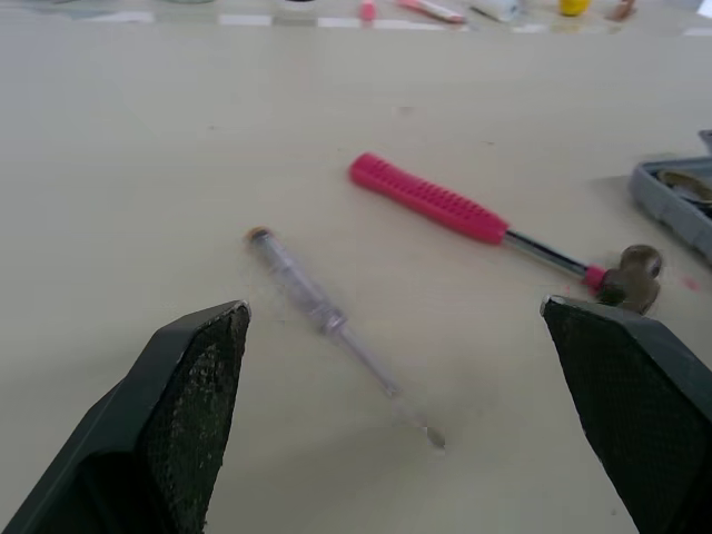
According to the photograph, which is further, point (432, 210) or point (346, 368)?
point (432, 210)

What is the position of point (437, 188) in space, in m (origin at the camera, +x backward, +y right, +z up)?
(-0.233, 0.043, 0.041)

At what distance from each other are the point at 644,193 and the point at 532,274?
121 millimetres

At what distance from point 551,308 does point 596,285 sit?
12.1 centimetres

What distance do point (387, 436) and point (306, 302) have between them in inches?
2.41

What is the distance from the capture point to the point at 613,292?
0.638 ft

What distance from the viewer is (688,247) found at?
0.241m

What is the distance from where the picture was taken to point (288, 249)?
7.57 inches

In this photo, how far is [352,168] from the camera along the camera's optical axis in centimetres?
24.0

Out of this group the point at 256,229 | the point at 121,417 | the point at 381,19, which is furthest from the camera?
the point at 381,19

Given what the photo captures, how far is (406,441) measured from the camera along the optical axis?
0.139 meters

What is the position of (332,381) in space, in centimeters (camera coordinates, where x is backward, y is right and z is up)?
(-15.0, -0.8, -3.9)

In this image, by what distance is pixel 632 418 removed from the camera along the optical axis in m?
0.071

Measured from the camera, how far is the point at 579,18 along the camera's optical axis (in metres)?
0.641

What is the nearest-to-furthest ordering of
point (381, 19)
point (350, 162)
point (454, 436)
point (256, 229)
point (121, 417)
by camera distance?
1. point (121, 417)
2. point (454, 436)
3. point (256, 229)
4. point (350, 162)
5. point (381, 19)

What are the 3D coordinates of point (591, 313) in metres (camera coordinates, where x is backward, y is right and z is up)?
(-0.084, 0.045, -0.009)

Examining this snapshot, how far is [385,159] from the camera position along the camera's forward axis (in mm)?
262

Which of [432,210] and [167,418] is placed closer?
[167,418]

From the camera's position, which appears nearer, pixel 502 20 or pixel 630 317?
pixel 630 317

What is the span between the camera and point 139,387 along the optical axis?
63 millimetres

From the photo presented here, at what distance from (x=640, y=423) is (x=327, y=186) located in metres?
0.188

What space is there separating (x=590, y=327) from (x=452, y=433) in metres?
0.073

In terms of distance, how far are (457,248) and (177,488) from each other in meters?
0.171
